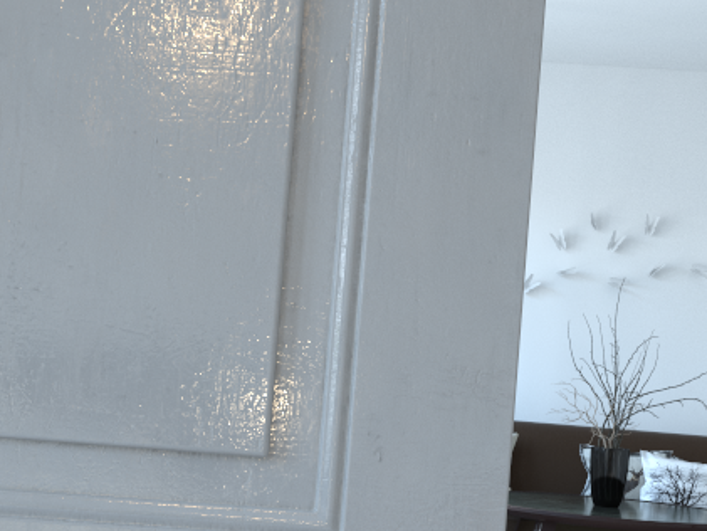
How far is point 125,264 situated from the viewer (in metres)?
1.09

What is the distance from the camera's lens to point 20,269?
3.57 feet

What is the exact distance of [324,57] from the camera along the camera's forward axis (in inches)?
44.3

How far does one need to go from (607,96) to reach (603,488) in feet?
8.07

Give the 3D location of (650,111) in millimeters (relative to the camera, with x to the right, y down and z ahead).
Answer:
(1624, -836, 8197)

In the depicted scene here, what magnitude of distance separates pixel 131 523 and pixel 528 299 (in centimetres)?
717

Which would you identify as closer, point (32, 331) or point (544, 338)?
point (32, 331)

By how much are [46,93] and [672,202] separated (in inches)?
288

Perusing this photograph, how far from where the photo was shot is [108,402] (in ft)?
3.56

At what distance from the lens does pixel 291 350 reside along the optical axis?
111 cm

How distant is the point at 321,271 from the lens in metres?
1.11

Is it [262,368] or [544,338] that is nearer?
[262,368]

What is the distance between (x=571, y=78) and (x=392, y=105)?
23.9 ft

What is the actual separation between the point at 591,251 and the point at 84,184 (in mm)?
7224

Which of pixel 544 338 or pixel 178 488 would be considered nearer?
pixel 178 488

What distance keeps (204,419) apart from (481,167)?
28cm

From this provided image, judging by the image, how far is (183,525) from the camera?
3.57ft

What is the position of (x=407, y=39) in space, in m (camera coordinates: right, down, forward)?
(0.04, -0.17, 1.12)

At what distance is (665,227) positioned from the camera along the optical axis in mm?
8142

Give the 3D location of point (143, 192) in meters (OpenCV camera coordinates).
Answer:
(-0.15, -0.05, 1.10)

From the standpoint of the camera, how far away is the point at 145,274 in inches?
43.1
